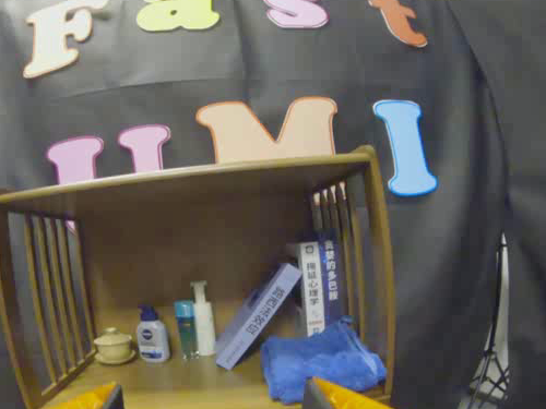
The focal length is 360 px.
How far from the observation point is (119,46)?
773mm

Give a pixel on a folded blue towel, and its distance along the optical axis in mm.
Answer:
(322, 361), 467 mm

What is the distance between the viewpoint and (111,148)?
73.2cm

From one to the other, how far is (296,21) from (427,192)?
2.205 feet

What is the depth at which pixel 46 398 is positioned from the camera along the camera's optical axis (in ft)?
1.30

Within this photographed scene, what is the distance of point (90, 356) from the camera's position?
604 millimetres

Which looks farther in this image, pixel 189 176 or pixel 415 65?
pixel 415 65

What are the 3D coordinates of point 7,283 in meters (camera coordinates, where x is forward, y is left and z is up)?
(0.380, 0.361, -0.113)

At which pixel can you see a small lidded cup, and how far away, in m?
(113, 346), 0.597 m

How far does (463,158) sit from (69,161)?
42.70 inches

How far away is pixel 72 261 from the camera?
2.254ft

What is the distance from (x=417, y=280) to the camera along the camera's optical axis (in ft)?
2.99

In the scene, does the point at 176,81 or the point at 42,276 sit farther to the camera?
the point at 176,81

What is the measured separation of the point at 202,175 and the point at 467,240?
0.88 metres

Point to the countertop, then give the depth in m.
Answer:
[175,392], 0.479 m

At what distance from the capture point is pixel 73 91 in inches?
28.64

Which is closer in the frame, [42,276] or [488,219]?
[42,276]

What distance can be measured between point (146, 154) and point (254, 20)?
554 mm

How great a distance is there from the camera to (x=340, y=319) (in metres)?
0.60

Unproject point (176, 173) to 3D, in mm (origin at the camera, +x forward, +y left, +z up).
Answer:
(442, 121, 46)
